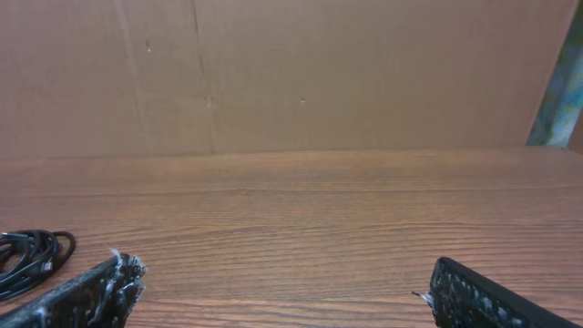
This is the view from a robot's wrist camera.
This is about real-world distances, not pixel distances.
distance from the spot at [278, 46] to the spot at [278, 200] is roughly 0.294 metres
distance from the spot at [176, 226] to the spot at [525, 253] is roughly 0.442 metres
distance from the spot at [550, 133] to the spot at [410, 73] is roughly 0.337 metres
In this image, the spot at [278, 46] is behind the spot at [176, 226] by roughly 0.139 metres.
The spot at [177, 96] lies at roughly 0.598 metres from the camera.
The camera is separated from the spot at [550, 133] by 0.615 metres.
